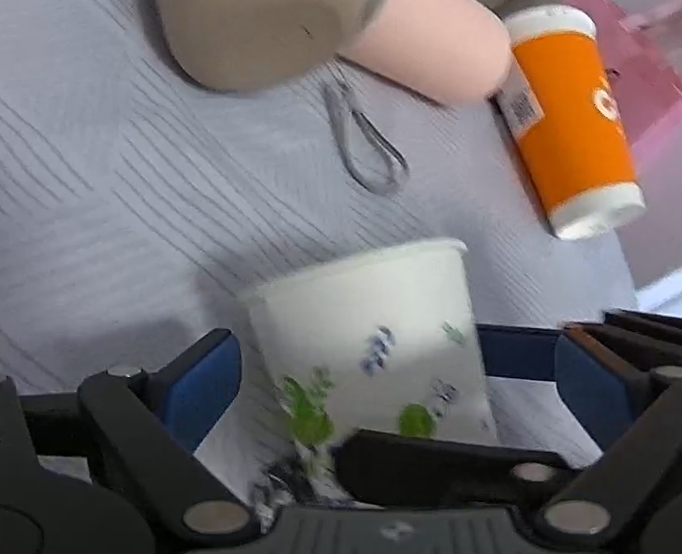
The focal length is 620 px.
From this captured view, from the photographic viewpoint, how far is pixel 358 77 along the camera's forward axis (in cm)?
29.2

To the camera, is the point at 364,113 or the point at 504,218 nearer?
the point at 364,113

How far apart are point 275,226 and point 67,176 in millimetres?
77

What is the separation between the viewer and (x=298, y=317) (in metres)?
0.149

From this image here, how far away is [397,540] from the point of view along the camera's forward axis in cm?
6.1

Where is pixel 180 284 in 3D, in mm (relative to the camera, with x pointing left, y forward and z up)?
(49, 184, -3)

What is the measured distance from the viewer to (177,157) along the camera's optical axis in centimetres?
20.2

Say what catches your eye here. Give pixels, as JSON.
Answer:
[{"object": "cup", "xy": [378, 339]}]

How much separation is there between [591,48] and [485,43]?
0.103 meters

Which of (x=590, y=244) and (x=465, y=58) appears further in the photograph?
(x=590, y=244)

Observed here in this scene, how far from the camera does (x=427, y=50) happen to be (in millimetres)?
279

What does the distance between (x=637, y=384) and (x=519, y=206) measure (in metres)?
0.251

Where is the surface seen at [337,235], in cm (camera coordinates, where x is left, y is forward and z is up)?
(0.1, 23.7, 1.6)

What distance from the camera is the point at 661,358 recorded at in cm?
17.4

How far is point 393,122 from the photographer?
295 millimetres

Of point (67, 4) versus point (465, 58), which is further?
point (465, 58)

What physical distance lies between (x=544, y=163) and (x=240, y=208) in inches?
8.37

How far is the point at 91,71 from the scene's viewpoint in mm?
191
